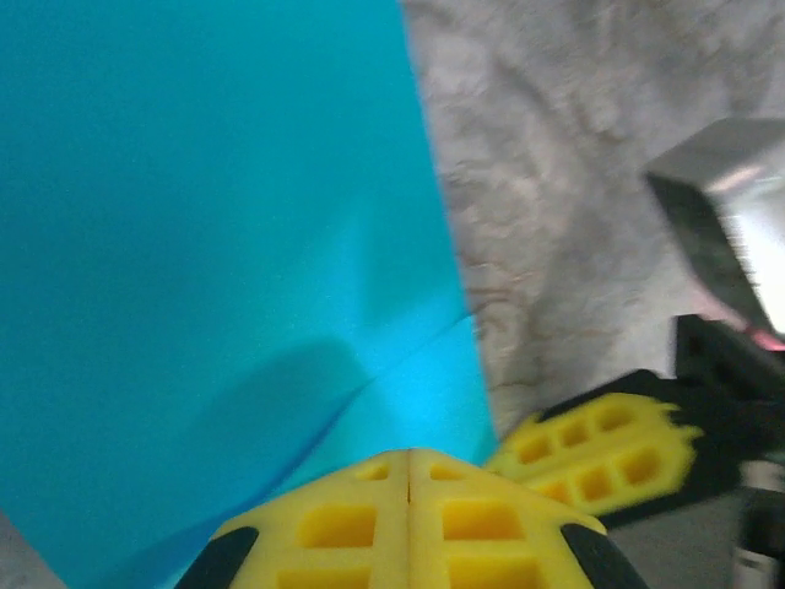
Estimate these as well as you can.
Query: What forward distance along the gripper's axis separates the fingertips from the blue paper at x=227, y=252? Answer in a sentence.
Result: Only counting the approach direction, the blue paper at x=227, y=252 is forward of the fingertip plane by 1.2 centimetres.
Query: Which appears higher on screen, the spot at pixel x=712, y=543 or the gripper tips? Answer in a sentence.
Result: The gripper tips are higher in the image.
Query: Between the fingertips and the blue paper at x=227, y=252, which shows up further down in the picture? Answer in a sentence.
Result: The fingertips are further down in the picture.
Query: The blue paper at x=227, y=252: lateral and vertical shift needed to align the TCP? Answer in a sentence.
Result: The gripper is lined up with the blue paper at x=227, y=252 once it moves 3.2 centimetres left and 4.1 centimetres up.
